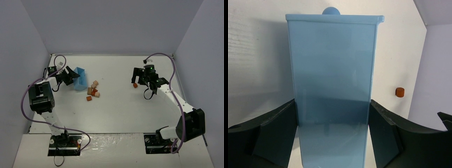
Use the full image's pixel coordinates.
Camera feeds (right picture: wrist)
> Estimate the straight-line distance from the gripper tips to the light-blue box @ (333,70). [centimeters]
The fingertips are 4.6 cm from the light-blue box @ (333,70).
